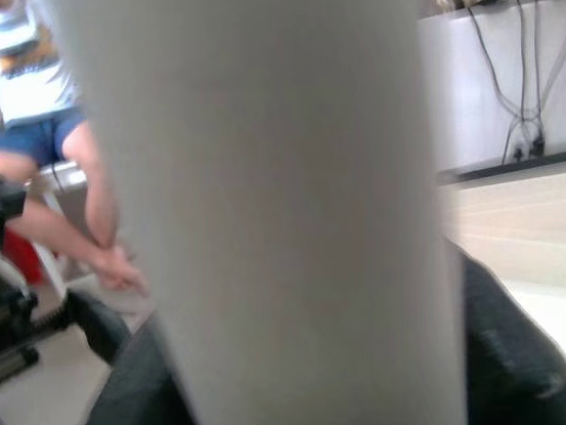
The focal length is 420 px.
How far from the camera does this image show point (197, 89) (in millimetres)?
53

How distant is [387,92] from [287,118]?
1.4 centimetres

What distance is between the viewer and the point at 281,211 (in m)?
0.05

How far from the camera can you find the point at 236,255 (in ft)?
0.19

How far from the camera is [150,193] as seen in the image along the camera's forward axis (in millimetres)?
61

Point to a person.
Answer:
(27,95)

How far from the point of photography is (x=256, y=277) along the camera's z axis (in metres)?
0.06

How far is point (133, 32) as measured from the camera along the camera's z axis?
53 millimetres

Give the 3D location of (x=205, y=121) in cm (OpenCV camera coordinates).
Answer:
(-1.0, -1.2, 5.4)

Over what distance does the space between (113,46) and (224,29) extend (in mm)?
16

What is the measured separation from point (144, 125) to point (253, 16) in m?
0.02

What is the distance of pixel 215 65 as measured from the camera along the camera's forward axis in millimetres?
52

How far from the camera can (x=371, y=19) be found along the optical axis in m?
0.05

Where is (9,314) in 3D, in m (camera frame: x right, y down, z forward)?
(-0.143, 0.054, 0.216)

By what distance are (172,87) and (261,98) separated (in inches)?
0.48
